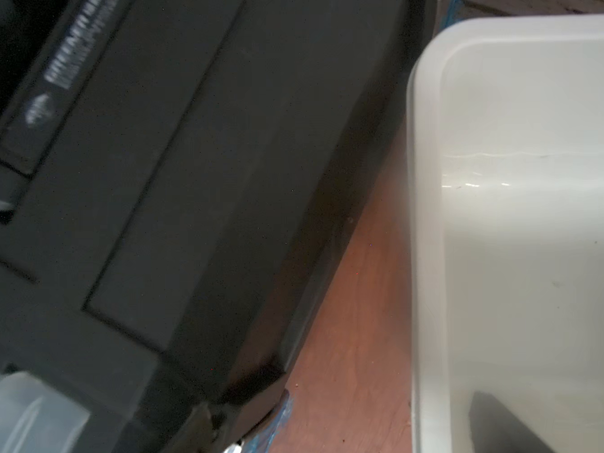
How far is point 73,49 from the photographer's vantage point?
12.8 cm

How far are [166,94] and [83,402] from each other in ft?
0.33

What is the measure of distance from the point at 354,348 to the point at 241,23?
0.740ft

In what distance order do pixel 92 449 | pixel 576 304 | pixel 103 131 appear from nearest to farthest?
pixel 92 449
pixel 103 131
pixel 576 304

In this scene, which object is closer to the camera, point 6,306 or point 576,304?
point 6,306

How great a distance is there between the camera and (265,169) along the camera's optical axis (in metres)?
0.12

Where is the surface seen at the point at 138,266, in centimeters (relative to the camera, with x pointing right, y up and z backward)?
(-5.4, -1.3, -11.1)

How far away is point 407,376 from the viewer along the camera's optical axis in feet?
0.80

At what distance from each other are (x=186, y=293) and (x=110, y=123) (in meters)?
0.07

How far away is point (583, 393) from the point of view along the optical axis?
211 millimetres

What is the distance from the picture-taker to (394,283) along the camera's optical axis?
256mm

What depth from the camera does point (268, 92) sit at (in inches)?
4.89

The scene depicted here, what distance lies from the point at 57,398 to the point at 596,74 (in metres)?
0.27

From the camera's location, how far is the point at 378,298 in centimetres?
25.7

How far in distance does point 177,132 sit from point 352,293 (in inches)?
7.44

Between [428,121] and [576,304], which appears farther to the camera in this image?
[576,304]

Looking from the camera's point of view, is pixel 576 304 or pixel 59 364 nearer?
pixel 59 364

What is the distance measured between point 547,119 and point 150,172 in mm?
230

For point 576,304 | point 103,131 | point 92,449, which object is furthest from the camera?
point 576,304

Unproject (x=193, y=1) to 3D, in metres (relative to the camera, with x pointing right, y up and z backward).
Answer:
(-0.041, 0.083, -0.129)

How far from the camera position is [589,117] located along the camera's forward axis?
0.17 metres

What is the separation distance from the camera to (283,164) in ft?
0.39

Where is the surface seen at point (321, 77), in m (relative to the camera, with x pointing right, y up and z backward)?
(0.009, 0.055, -0.121)
